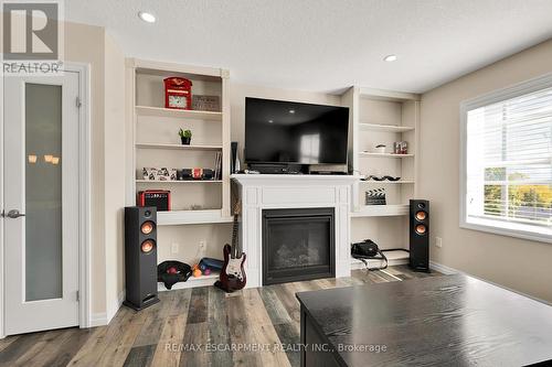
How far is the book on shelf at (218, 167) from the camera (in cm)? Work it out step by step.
Edge pixels: (219, 151), (218, 180)
Real size ~ 33.9 cm
Size in pixels = sqrt((219 - 218)**2 + (180 - 151)**2) = 29 px
Focal length ~ 250 px
Depth = focal length * real size / size in pixels = 250 * 33.9 / 29 = 292.2 cm
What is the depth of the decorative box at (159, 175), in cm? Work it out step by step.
Edge pixels: (142, 174), (176, 174)
Real size ~ 38.5 cm
Size in pixels = 176 - 142 = 34 px
Depth = focal length * real size / size in pixels = 250 * 38.5 / 34 = 283.1 cm
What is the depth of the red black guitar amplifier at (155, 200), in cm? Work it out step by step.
Edge pixels: (136, 200), (170, 200)
Real size ~ 37.6 cm
Size in pixels = 170 - 136 = 34 px
Depth = focal length * real size / size in pixels = 250 * 37.6 / 34 = 276.5 cm
